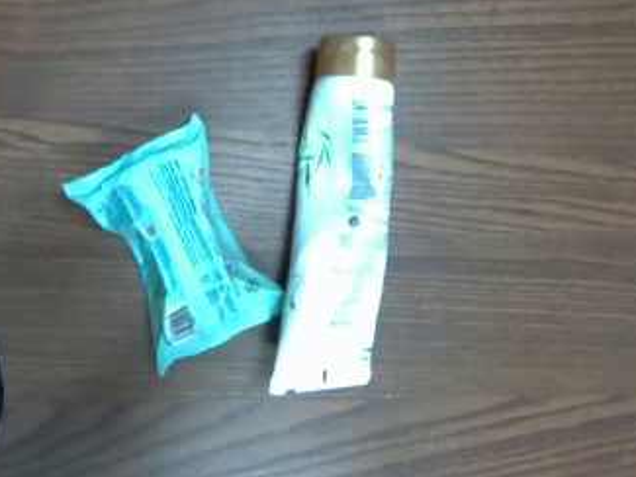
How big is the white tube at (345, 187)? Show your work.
True size ≈ 20.8 cm
Opposite edges: (320, 387), (364, 36)
Size in the image = sqrt((364 - 320)^2 + (387 - 36)^2) = 354 px
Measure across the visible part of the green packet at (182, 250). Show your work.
True size ≈ 11.9 cm
Opposite edges: (131, 152), (228, 338)
Size in the image = sqrt((228 - 131)^2 + (338 - 152)^2) = 210 px
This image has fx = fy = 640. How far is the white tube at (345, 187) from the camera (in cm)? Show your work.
Depth = focal length * true size / size in the image = 640 * 20.8 / 354 = 37.6 cm
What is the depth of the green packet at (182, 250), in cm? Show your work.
Depth = focal length * true size / size in the image = 640 * 11.9 / 210 = 36.3 cm
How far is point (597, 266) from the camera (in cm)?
44.3
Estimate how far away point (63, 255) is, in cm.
36.9
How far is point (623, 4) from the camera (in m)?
0.468
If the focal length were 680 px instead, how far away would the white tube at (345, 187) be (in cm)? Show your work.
Depth = focal length * true size / size in the image = 680 * 20.8 / 354 = 40.0 cm
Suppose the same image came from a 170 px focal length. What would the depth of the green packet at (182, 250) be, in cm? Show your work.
Depth = focal length * true size / size in the image = 170 * 11.9 / 210 = 9.6 cm
